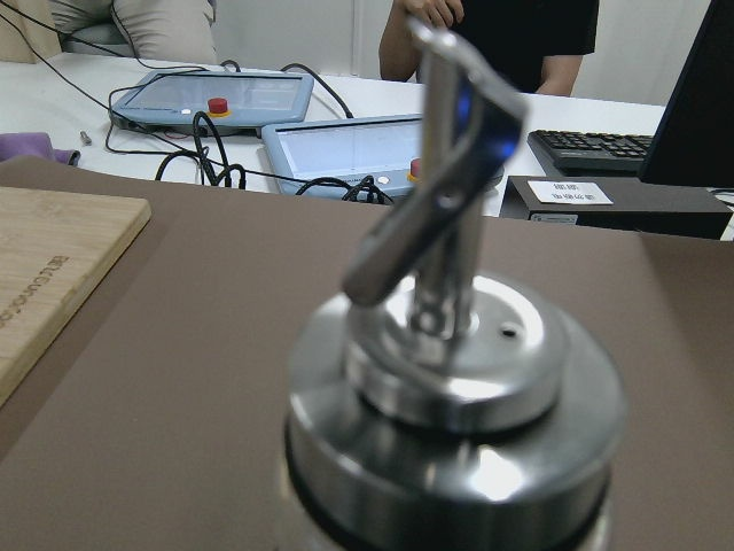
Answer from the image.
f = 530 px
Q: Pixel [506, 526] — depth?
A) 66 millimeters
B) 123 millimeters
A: B) 123 millimeters
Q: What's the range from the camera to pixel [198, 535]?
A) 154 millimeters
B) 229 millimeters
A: B) 229 millimeters
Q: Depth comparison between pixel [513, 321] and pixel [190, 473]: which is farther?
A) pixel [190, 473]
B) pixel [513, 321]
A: A) pixel [190, 473]
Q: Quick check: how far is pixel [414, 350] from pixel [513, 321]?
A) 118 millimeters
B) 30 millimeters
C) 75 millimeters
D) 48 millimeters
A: B) 30 millimeters
